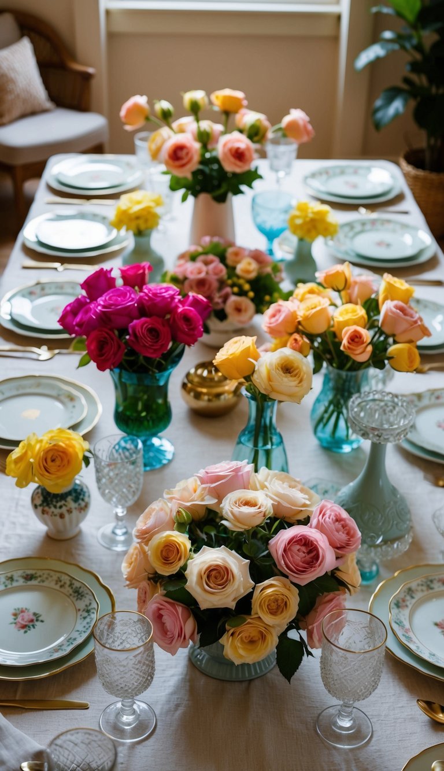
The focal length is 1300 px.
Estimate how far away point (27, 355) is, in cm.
252.8
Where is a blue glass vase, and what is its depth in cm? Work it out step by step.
Position in the image: (147, 410)
Edge pixels: (142, 372), (151, 469)
Apparent size = sqrt((151 - 142)**2 + (469 - 372)**2) = 97 px
True size ~ 16.2 cm
Depth = focal length * true size / apparent size = 1300 * 16.2 / 97 = 217.1 cm
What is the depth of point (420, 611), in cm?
186.7
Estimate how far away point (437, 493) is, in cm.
213.9
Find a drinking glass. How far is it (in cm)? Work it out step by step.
Position in the image: (350, 674)
Edge pixels: (342, 746), (356, 611)
Apparent size = sqrt((356 - 342)**2 + (746 - 611)**2) = 136 px
True size ~ 17.1 cm
Depth = focal length * true size / apparent size = 1300 * 17.1 / 136 = 163.5 cm
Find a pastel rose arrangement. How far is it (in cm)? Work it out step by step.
Position in the image: (242, 564)
Edge pixels: (124, 562), (355, 567)
Apparent size = sqrt((355 - 124)**2 + (567 - 562)**2) = 231 px
True size ~ 29.4 cm
Depth = focal length * true size / apparent size = 1300 * 29.4 / 231 = 165.5 cm
